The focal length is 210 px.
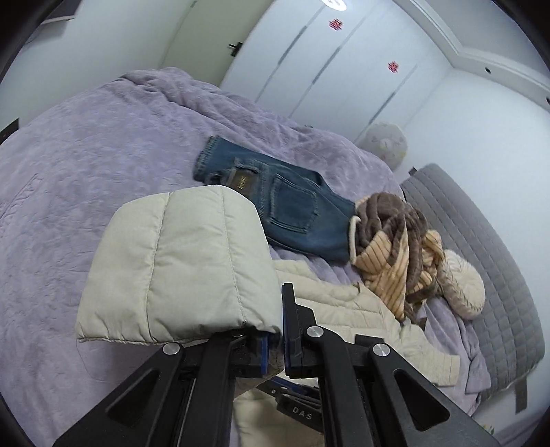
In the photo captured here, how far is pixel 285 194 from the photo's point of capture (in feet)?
1.623

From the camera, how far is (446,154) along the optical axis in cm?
139.7

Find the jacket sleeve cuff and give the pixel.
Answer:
(178, 272)

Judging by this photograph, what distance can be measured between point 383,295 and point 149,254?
573 millimetres

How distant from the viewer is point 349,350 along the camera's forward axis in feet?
0.220

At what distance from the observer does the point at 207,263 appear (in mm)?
95

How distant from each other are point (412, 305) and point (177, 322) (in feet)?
2.379

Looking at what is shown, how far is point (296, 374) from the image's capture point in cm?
6.4

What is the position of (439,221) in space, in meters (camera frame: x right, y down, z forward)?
(1.038, -0.080, 1.064)

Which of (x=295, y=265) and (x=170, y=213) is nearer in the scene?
(x=170, y=213)

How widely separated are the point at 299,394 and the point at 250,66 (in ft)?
7.285

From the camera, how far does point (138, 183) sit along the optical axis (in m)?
0.342

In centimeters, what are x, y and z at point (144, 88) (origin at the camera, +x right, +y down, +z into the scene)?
(-50.1, -55.1, 53.8)

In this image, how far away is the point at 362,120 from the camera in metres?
1.875

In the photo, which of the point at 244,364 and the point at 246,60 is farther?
the point at 246,60

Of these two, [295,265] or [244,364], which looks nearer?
[244,364]

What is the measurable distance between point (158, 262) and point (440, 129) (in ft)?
7.977

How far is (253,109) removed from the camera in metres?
0.918
